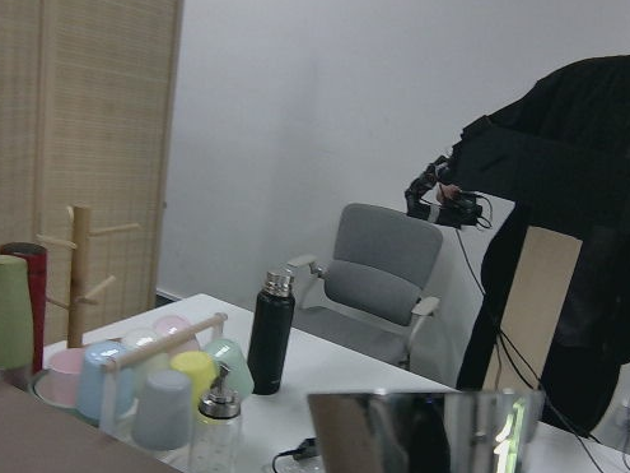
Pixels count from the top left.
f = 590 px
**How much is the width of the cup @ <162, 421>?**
Approx. 2.6 in

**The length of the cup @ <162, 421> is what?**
Approx. 3.9 in

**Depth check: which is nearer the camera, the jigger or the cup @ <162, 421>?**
The jigger

